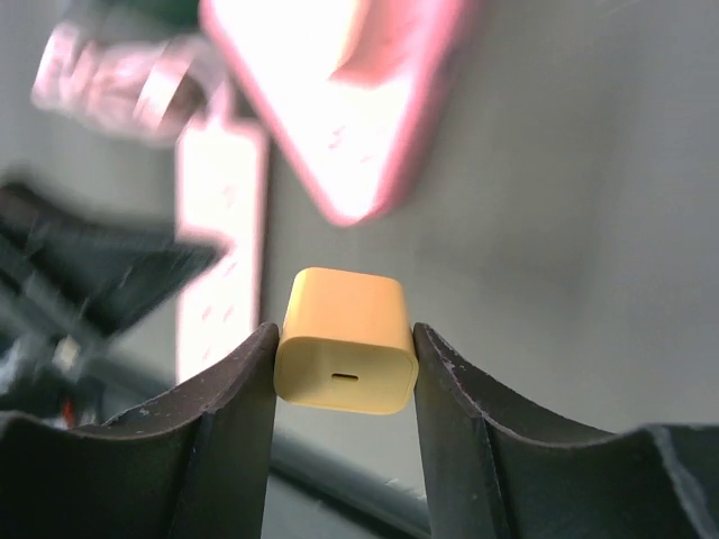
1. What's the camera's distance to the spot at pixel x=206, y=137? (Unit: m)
Maybe 0.236 m.
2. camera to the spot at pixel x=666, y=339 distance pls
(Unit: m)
0.164 m from the camera.
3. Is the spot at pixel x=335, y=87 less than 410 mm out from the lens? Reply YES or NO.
YES
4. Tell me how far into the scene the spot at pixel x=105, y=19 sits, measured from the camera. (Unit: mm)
Roughly 329 mm from the viewpoint.
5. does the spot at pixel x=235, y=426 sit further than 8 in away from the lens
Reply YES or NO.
NO
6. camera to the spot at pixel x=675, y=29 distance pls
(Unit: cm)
Roughly 14.9 cm.
